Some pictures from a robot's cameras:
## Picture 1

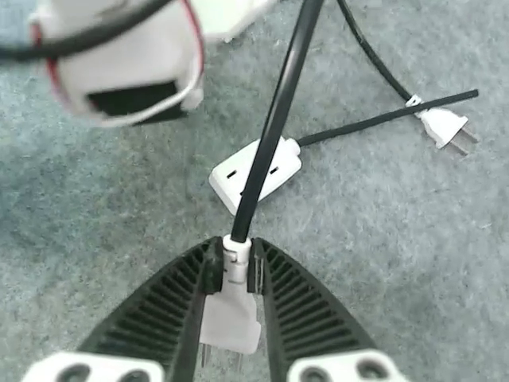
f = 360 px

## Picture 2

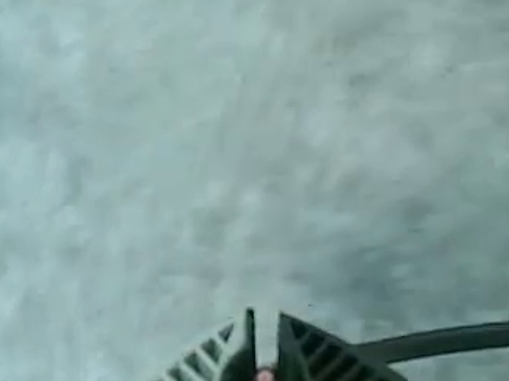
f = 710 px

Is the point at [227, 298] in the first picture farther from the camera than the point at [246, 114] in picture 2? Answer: Nope.
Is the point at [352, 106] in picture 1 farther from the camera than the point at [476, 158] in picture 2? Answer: Yep.
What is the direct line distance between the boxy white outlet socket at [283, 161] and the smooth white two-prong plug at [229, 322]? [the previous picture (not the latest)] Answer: Approx. 10.5 centimetres.
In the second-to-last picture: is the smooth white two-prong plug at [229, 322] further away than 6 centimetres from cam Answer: Yep.
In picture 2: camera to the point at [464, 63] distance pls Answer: Approx. 15.7 centimetres.
